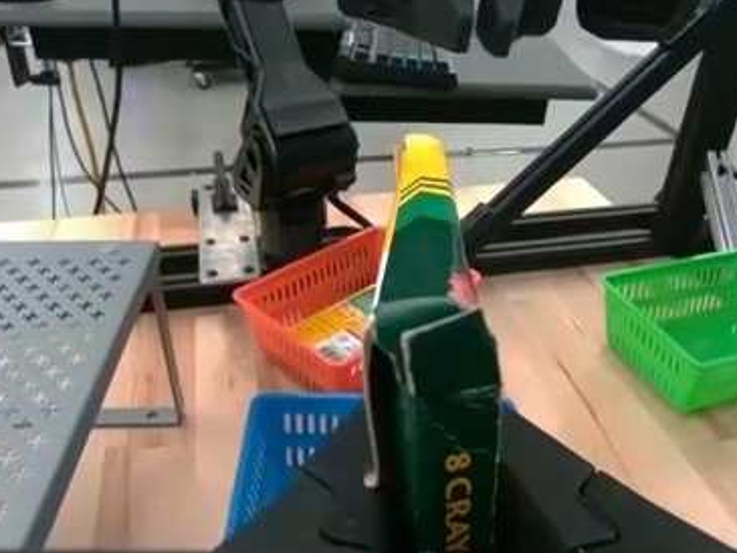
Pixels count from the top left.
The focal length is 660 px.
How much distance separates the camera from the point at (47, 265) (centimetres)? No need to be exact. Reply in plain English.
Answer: In camera coordinates, the point at (47, 265) has a depth of 34 cm.
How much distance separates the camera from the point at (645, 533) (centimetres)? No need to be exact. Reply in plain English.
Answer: In camera coordinates, the point at (645, 533) has a depth of 6 cm.
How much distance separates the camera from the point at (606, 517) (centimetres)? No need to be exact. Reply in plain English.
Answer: In camera coordinates, the point at (606, 517) has a depth of 6 cm.
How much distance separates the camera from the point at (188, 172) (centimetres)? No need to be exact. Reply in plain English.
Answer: In camera coordinates, the point at (188, 172) has a depth of 258 cm.
